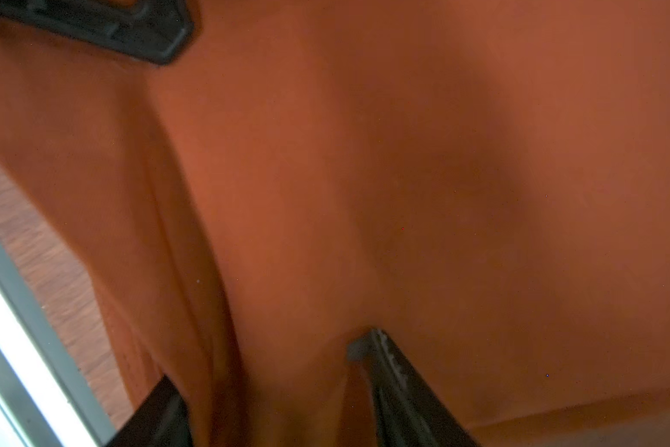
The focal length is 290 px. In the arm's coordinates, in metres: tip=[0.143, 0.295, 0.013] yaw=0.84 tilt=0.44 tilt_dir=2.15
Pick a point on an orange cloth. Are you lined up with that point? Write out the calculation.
Orange cloth: at (387, 155)
Going straight down, the gripper lands at: (298, 353)
Error right in the picture ≈ 0.027 m
Error up in the picture ≈ 0.060 m
Picture right, in the arm's axes = (cos(yaw), sin(yaw)) = (cos(0.84), sin(0.84)) = (0.667, 0.745)
Picture up, in the arm's axes = (-sin(yaw), cos(yaw)) = (-0.745, 0.667)
Move = error right · picture right + error up · picture up = 0.027 · (0.667, 0.745) + 0.060 · (-0.745, 0.667) = (-0.027, 0.060) m
New position = tip + move = (0.143, 0.295) + (-0.027, 0.060) = (0.116, 0.355) m
Distance to move = √((-0.027)² + 0.060²) = 0.066 m
Lined up (within 0.02 m)? 0.066 ≥ 0.02, so no
